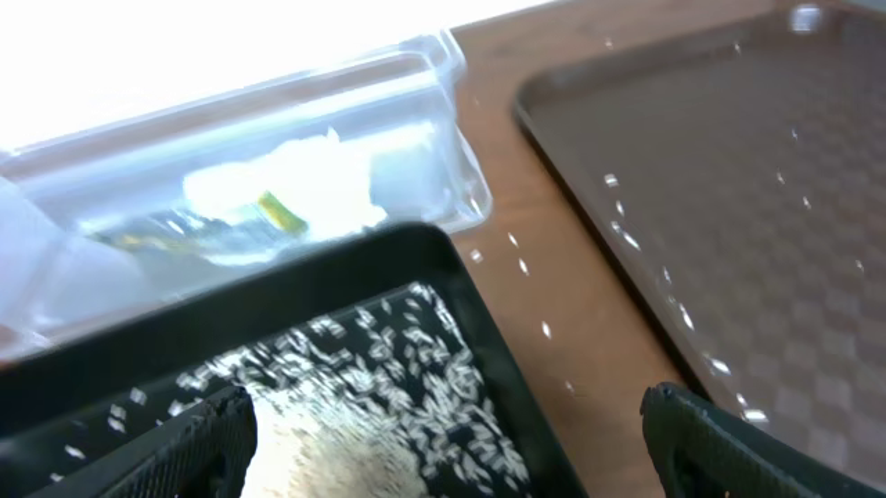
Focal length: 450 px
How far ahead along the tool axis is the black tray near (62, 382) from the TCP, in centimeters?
10.0 cm
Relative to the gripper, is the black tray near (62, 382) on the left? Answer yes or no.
yes
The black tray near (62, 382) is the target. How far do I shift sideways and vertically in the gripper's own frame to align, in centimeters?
left: 19.2 cm and down: 8.6 cm
